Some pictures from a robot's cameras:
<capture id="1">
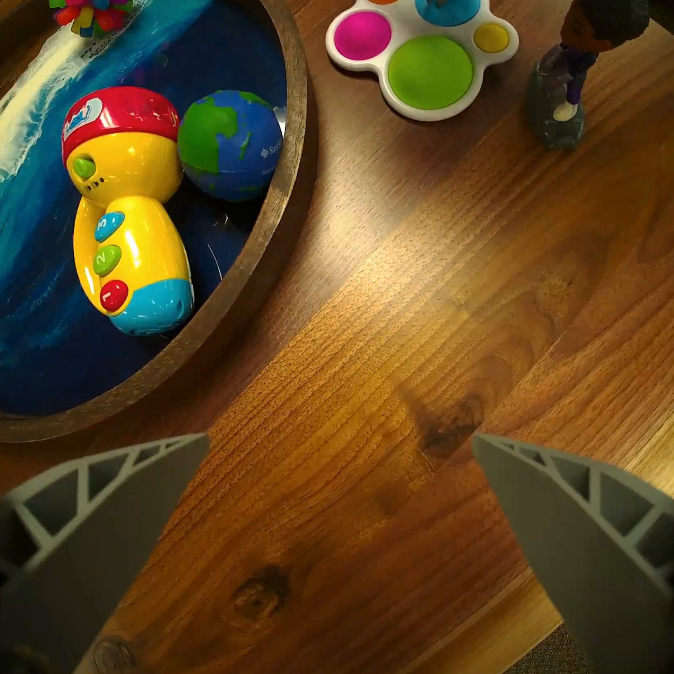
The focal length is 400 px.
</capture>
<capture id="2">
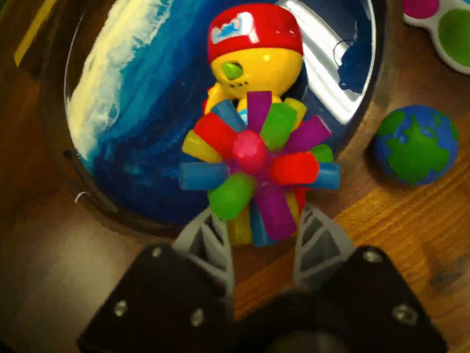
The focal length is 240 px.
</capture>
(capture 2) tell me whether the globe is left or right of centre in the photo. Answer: Right
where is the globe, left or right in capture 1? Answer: Left
